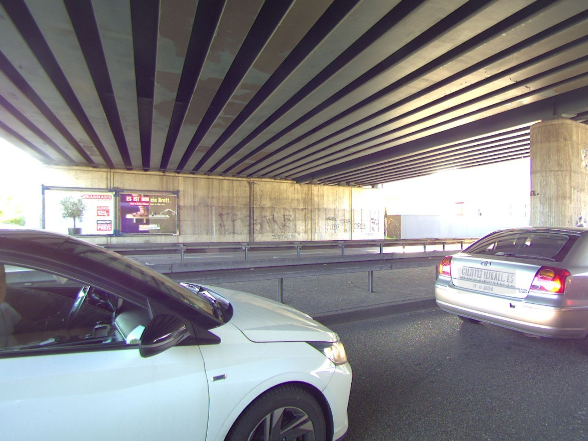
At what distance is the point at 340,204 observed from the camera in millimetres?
31959

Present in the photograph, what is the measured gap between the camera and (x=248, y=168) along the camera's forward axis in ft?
84.5

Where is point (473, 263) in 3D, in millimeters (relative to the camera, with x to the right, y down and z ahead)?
(2270, 520, 4574)

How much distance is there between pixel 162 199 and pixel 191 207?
2.02 metres

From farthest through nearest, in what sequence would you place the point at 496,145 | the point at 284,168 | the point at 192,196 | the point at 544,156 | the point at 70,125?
the point at 284,168, the point at 192,196, the point at 496,145, the point at 70,125, the point at 544,156

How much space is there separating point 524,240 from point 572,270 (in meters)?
0.66

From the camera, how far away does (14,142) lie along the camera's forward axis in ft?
56.0

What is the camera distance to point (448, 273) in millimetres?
4912

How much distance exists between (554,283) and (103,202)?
2373 cm

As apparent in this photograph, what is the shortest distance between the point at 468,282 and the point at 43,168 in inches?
931

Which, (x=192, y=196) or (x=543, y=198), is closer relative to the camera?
(x=543, y=198)

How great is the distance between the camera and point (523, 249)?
4.30 metres

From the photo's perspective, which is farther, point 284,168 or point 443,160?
point 284,168

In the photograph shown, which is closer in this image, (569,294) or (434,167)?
(569,294)

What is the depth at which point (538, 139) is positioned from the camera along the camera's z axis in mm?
12401

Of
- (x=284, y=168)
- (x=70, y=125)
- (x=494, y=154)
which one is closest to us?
(x=70, y=125)

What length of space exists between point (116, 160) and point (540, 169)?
2202cm

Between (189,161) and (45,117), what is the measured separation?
10.1 metres

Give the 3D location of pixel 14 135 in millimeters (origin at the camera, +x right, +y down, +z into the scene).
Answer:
(-13044, -3836, 16869)

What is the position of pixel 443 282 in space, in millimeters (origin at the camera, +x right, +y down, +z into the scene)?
(2010, 801, 4860)

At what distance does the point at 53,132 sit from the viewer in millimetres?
15226

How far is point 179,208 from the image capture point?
81.8 ft

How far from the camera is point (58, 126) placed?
16.5 meters
